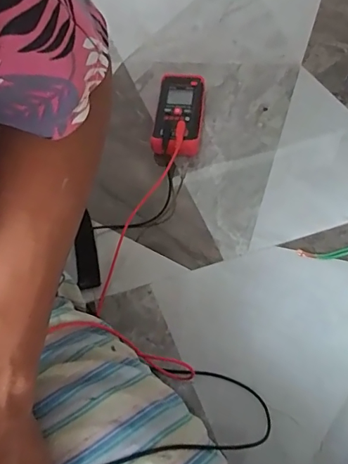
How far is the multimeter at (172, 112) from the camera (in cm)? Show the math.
Edge pixels: (179, 74), (169, 158)
Real span: about 11.2 cm
Span in pixels = sqrt((179 - 169)^2 + (158 - 74)^2) = 85 px
Focal length: about 430 px
Distance = focal length * real span / span in pixels = 430 * 11.2 / 85 = 56.7 cm
